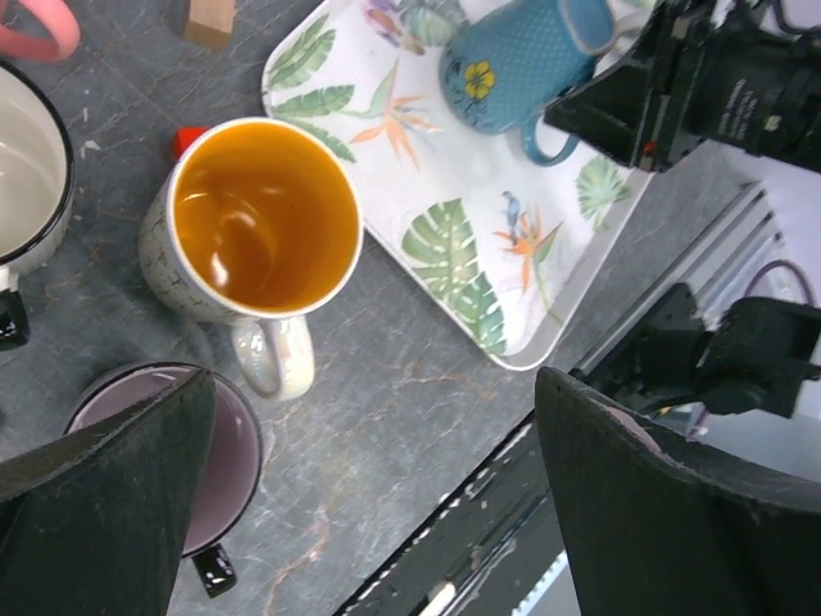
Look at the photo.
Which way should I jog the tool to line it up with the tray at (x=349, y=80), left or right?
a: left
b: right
a
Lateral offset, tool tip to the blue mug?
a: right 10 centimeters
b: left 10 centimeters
a
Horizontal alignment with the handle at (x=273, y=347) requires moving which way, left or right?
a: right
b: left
b
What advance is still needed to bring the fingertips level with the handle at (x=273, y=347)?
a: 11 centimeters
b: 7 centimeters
b
